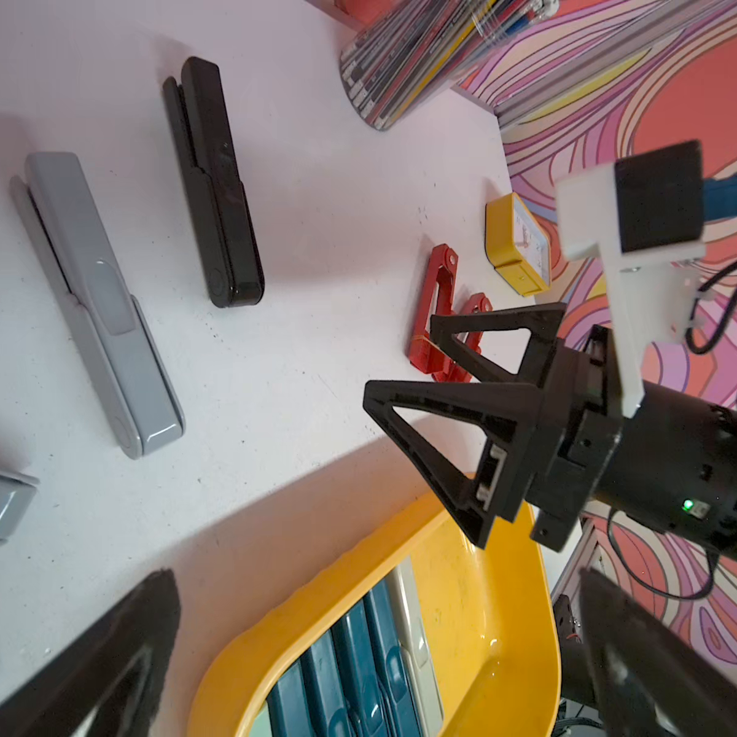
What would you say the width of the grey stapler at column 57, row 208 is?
33mm.

